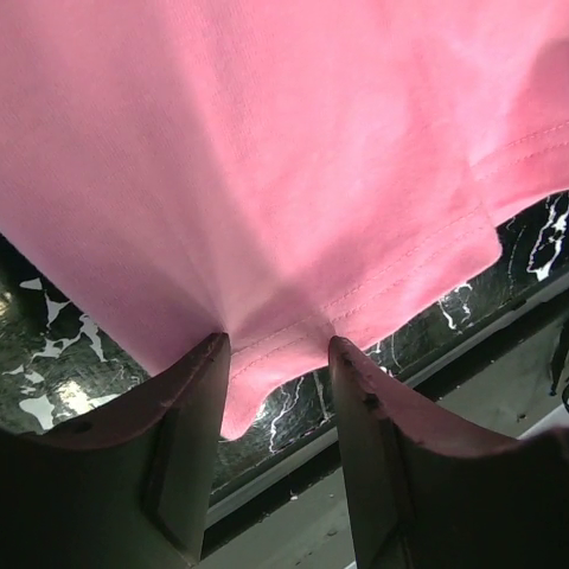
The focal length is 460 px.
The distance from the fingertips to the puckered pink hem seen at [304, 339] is 1 centimeter.
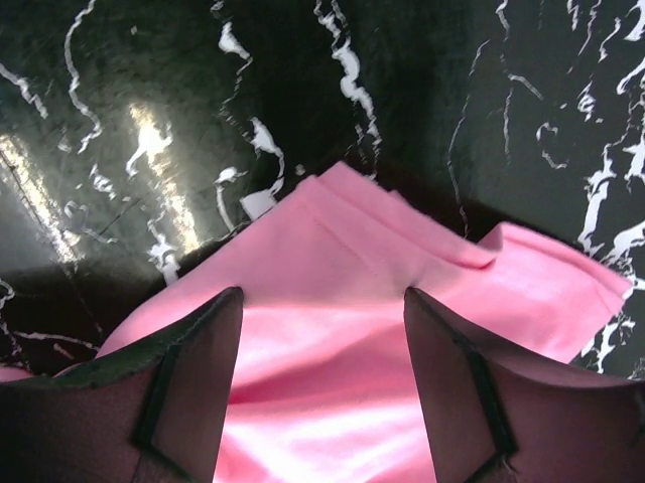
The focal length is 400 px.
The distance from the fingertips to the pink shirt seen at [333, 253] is 2 centimeters.
